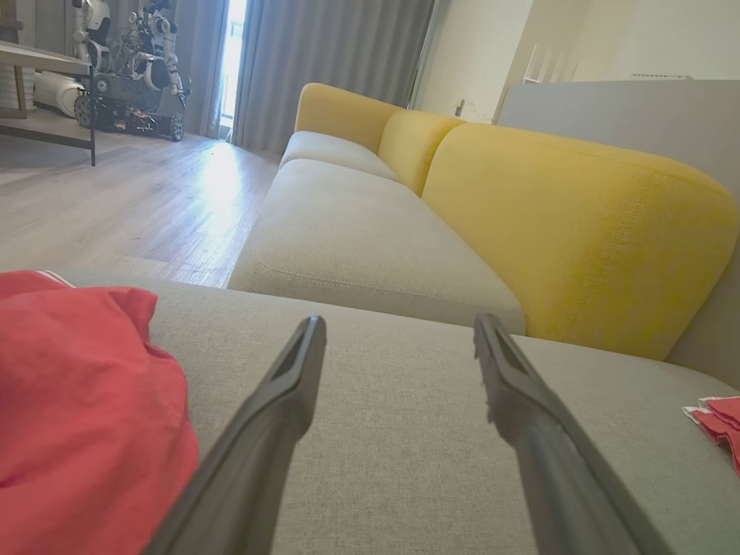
Query: How far back from the lens is the spot at (695, 368), in millimetres? Return JSON.
Result: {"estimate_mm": 705}
Query: Please estimate how far the spot at (443, 455) lies from the spot at (695, 368). (in millimetres) Return JSON.
Result: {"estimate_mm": 751}
Query: Which of these two is further from the camera: the spot at (669, 38), the spot at (443, 455)? Return JSON.
Result: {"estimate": "spot at (669, 38)"}
Query: What's the distance from my viewpoint to the spot at (35, 325), in millimetres? Return JSON.
Result: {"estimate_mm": 217}
Query: Which is farther from the spot the photo was taken from, the spot at (264, 311) or the spot at (180, 63)? Return JSON.
Result: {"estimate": "spot at (180, 63)"}
